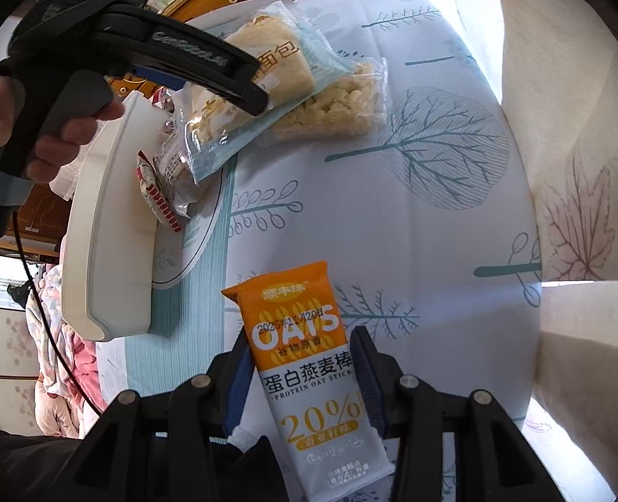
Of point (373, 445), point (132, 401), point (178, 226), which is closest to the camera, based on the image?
point (132, 401)

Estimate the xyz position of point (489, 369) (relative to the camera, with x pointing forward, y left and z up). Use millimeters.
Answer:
(112, -107, -68)

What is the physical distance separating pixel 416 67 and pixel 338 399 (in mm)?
238

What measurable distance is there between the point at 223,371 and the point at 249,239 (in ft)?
0.451

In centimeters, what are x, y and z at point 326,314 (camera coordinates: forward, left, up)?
(11.3, -0.8, -2.8)

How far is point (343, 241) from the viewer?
0.555 ft

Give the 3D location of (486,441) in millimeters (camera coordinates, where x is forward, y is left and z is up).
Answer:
(43, -50, -51)

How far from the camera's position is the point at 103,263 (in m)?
0.204

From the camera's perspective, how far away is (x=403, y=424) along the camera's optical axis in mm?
60

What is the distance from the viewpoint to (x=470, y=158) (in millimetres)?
136

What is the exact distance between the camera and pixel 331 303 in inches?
4.57

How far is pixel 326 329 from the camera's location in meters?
0.110

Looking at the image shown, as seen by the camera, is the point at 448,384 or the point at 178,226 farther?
the point at 178,226

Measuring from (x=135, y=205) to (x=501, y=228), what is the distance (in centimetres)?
33.9

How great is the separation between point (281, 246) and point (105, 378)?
0.490 meters

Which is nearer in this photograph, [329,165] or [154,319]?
[329,165]

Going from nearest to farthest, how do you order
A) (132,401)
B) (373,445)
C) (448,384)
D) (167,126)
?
(132,401), (373,445), (448,384), (167,126)

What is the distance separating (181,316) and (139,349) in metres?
0.122

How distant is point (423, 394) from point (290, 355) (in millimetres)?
57

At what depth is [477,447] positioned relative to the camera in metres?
0.044

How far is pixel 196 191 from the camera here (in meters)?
0.224

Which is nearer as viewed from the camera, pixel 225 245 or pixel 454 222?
pixel 454 222

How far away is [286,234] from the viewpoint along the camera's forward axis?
7.51 inches
